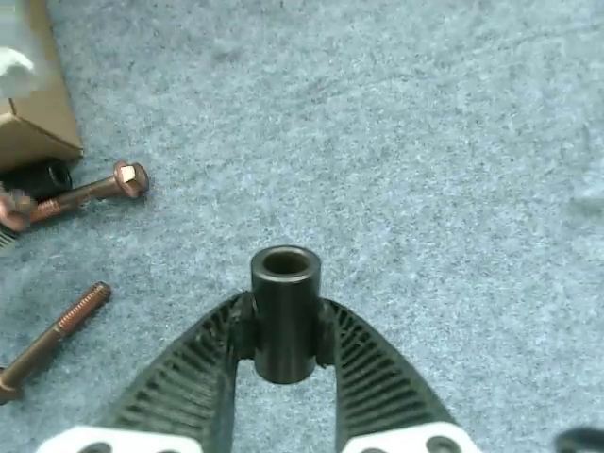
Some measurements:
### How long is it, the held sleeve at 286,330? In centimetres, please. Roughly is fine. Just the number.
4

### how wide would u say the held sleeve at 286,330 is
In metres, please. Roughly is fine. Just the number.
0.02

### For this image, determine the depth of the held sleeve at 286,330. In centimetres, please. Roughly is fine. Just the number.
11

